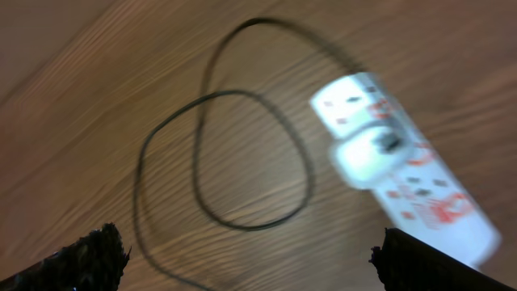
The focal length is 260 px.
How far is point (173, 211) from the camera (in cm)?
35.5
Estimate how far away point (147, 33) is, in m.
0.390
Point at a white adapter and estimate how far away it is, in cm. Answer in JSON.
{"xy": [388, 162], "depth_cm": 22.1}
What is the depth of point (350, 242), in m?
0.281
